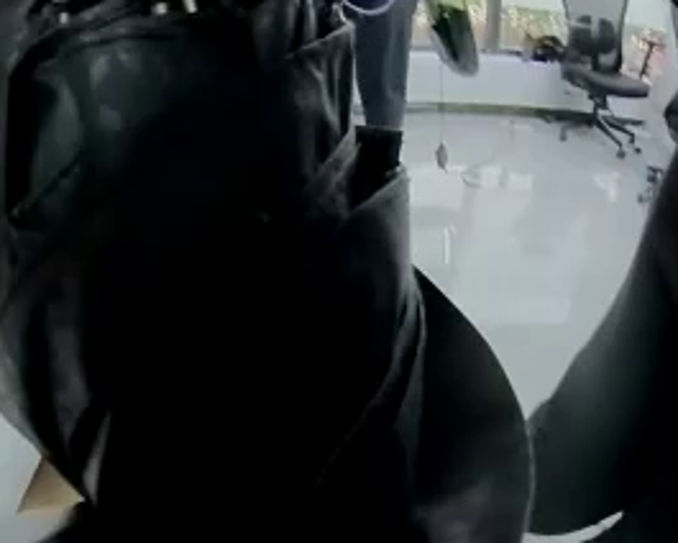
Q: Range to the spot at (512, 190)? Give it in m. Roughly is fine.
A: 1.92 metres
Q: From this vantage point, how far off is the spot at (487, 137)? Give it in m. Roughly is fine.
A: 2.35 metres
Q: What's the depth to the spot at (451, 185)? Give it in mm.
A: 1917 millimetres
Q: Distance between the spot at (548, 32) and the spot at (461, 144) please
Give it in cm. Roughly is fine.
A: 105 centimetres
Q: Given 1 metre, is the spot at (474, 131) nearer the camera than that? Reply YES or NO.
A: NO
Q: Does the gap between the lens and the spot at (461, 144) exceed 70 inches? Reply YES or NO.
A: YES
